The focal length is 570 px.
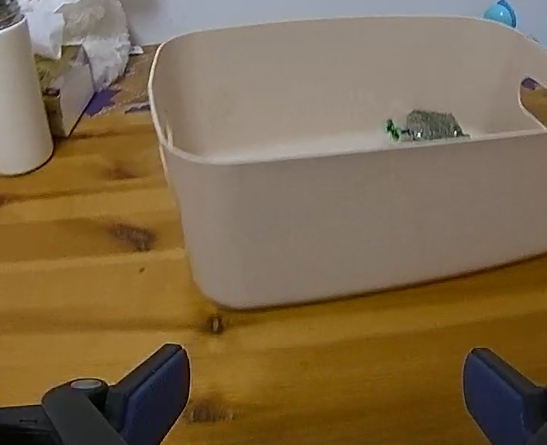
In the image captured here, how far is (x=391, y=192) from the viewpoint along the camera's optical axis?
0.29 meters

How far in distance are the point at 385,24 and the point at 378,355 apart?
10.58 inches

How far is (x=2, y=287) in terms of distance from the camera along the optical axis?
36.9cm

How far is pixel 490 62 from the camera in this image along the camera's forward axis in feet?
1.48

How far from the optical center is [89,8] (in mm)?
556

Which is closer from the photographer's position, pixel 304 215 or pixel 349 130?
pixel 304 215

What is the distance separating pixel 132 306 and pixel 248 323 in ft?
0.25

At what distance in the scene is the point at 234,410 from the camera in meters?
0.29

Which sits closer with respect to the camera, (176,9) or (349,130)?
(349,130)

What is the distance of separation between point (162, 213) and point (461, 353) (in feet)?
0.79

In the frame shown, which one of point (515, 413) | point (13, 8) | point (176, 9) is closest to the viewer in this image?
point (515, 413)

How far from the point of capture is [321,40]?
1.443 feet

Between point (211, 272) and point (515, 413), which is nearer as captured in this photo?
point (515, 413)

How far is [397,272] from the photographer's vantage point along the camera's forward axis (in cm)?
33.6

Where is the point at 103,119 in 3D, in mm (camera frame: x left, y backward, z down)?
(172, -555, -102)

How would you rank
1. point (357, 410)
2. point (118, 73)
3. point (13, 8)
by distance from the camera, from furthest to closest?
1. point (118, 73)
2. point (13, 8)
3. point (357, 410)

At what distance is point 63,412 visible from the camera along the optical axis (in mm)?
90

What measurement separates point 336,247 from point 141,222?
173 millimetres

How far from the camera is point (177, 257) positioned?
0.39 metres

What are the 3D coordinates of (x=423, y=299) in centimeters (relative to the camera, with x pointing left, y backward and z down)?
(-9.4, -35.1, 4.8)

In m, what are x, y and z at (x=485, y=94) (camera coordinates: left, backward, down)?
(-0.183, -0.469, -0.112)

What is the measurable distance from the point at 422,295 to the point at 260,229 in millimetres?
124

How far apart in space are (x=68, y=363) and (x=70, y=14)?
15.02 inches
